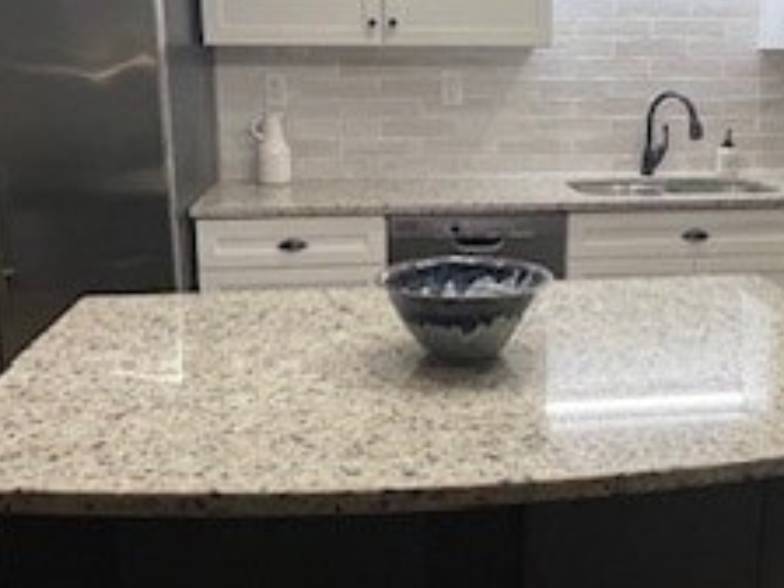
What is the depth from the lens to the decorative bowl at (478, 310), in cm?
140.9
